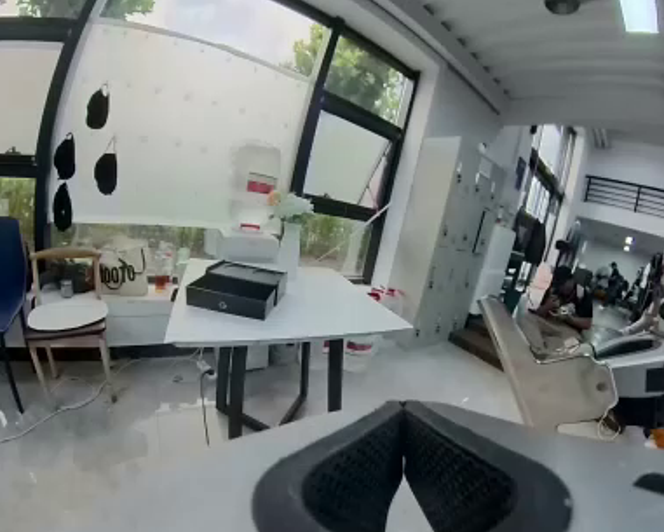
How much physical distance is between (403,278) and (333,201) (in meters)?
0.922

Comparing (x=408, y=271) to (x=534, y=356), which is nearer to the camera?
(x=534, y=356)

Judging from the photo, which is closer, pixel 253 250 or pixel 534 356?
pixel 534 356

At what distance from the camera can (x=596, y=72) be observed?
1265 mm

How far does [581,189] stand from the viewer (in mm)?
5165

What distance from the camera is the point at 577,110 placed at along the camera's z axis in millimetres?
1739

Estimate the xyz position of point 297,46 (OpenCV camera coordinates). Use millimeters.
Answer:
(-355, -1688, 1752)

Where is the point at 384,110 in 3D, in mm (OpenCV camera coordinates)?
(439, -1493, 2284)

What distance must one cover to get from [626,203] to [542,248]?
175.47 inches

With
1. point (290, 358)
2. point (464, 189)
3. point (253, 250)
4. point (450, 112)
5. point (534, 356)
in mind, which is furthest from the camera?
point (450, 112)

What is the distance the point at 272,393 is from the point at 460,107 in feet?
9.807

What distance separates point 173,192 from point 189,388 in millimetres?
1228

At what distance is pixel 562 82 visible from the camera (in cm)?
166.6

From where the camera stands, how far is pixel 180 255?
1.927 meters

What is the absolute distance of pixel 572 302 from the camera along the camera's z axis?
1.875 m

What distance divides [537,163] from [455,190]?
3820 millimetres

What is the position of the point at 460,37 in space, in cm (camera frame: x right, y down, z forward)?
(105.4, -215.9, 179.3)

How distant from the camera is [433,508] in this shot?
6.7 cm

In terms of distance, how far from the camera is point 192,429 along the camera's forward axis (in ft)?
3.667

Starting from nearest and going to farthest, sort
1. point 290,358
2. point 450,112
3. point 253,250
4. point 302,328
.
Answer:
point 302,328, point 253,250, point 290,358, point 450,112

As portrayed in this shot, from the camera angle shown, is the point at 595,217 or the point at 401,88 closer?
the point at 401,88

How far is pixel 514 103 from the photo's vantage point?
238.0cm

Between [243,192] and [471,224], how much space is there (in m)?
1.864
